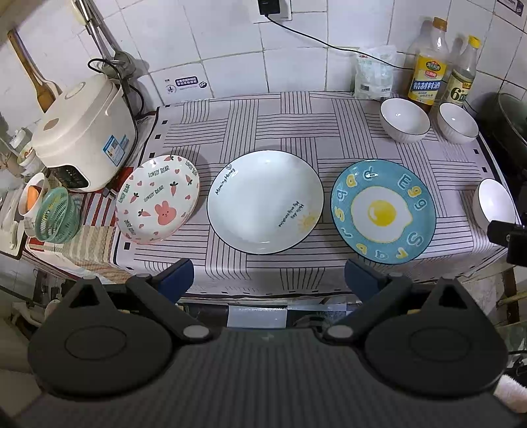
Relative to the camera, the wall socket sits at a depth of 42.7 centimeters.
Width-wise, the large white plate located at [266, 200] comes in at 19.6 centimeters.
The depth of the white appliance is 38.8 centimeters.
